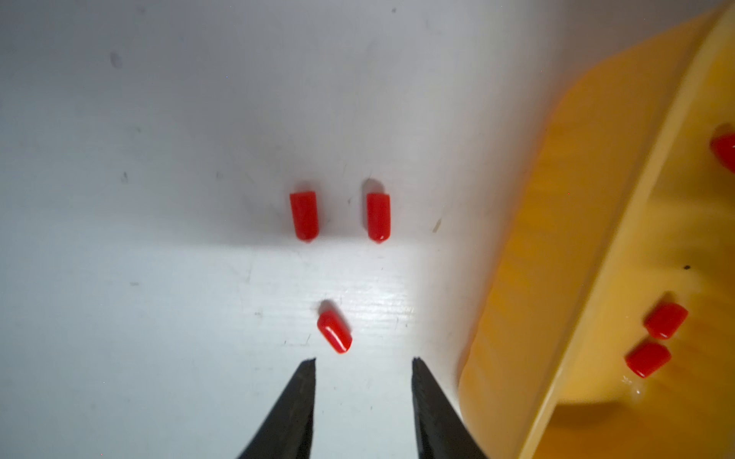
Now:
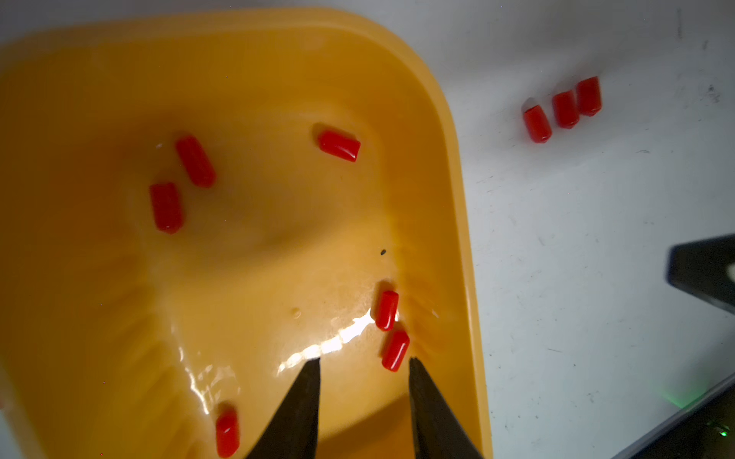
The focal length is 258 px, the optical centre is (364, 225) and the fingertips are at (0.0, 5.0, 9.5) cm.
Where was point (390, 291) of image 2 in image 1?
[678, 307]
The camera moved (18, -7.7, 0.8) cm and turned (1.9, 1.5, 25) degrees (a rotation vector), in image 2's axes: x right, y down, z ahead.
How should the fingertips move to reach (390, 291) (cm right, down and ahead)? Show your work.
In image 1: (678, 307)
Lens distortion: small
Corrected for the turn = (678, 307) rotated by (-1.9, -1.5, -25) degrees = (669, 178)
Shift in x = 669 - 390 = 279 px
Pixels from centre = 669 - 364 = 305 px
Depth = (focal length * move right - pixels from centre * move ahead) / shift = (258 * 18 - 305 * 0.8) / 279 = (4644 - 244) / 279 = 4400 / 279 = 15.8 cm
Right of the camera ~ 1.6 cm
Down from the camera ~ 3.8 cm
From the fingertips = (right, down, depth) - fingertips = (1.6, 3.8, 15.8) - (0.0, 5.0, 9.5) = (1.6, -1.2, 6.3) cm
Between the fingers? no
